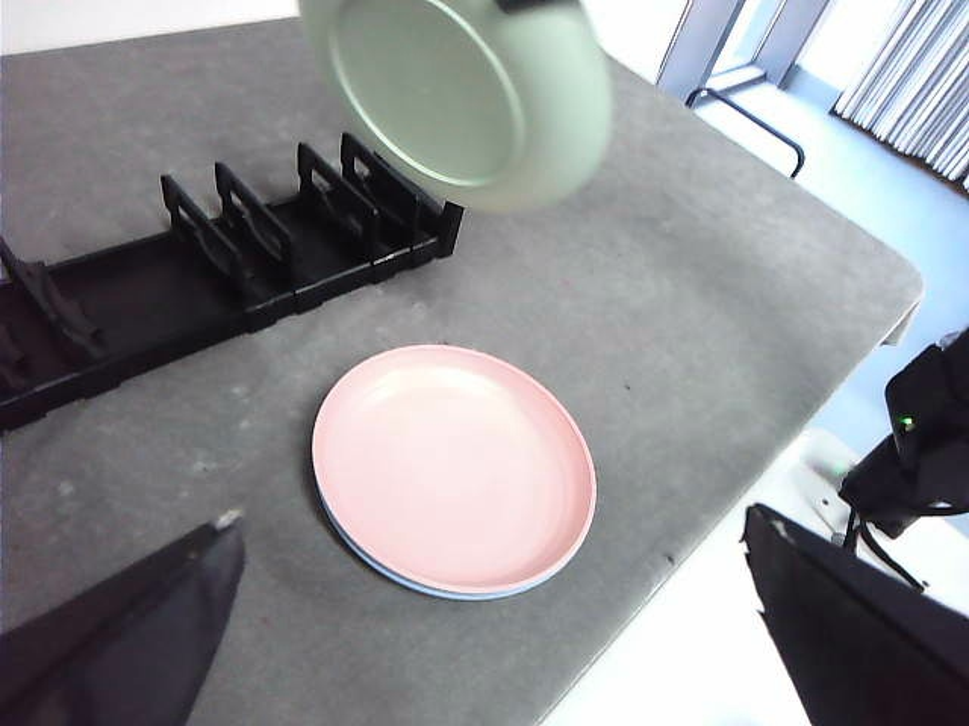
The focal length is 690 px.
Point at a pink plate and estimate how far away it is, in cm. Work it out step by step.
Location: (456, 475)
Edge pixels: (311, 443), (593, 499)
Span in the image = √((593 − 311)² + (499 − 443)²) = 288 px
True span ≈ 20.0 cm
Distance from the camera = focal length × true span / span in the image = 690 × 20.0 / 288 = 47.9 cm
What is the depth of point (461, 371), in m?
0.546
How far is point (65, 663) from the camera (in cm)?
7.9
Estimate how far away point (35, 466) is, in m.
0.428
